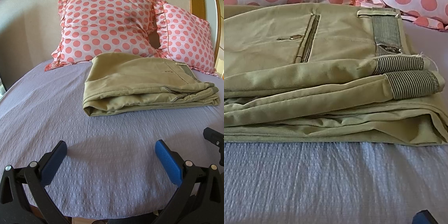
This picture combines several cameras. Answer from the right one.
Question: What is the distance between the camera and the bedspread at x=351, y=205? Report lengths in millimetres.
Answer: Approximately 118 millimetres.

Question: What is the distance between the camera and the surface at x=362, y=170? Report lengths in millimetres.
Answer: Approximately 138 millimetres.

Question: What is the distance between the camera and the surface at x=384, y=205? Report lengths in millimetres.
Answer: Approximately 119 millimetres.

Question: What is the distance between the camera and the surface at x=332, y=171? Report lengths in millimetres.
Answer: Approximately 136 millimetres.

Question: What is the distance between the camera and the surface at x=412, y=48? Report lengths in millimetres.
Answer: Approximately 283 millimetres.

